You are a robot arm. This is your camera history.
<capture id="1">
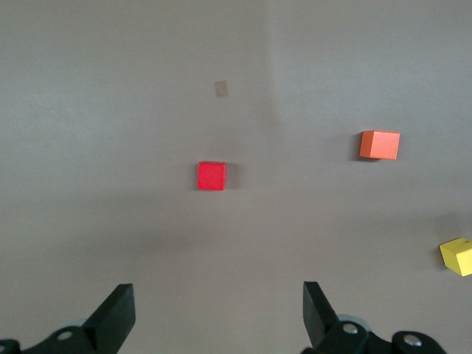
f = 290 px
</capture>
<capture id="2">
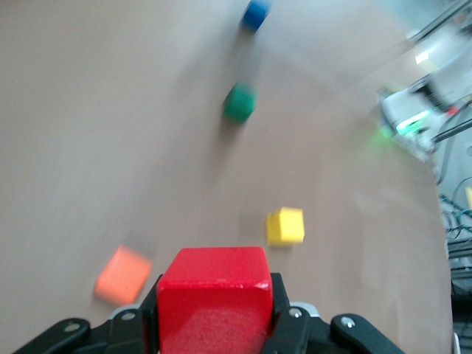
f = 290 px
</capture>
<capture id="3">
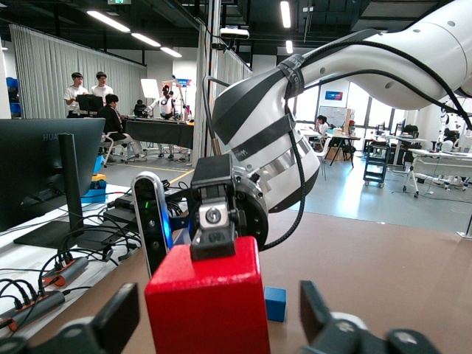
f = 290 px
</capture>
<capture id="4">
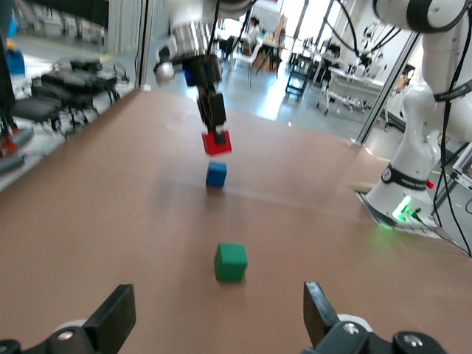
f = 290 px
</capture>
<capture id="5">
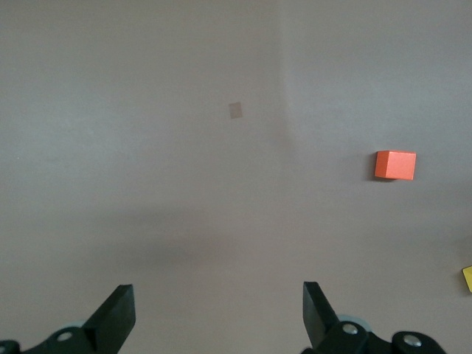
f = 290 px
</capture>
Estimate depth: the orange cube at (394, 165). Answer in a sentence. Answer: From the look of it, the orange cube at (394, 165) is 0.504 metres from the camera.
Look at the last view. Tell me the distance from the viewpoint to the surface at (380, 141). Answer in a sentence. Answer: The surface at (380, 141) appears at a camera distance of 0.547 metres.
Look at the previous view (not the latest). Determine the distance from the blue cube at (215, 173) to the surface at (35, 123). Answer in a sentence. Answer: A straight line from the blue cube at (215, 173) to the surface at (35, 123) would be 0.570 metres long.
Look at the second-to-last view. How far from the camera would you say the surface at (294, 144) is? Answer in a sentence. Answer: From the lens, the surface at (294, 144) is about 1.321 metres away.
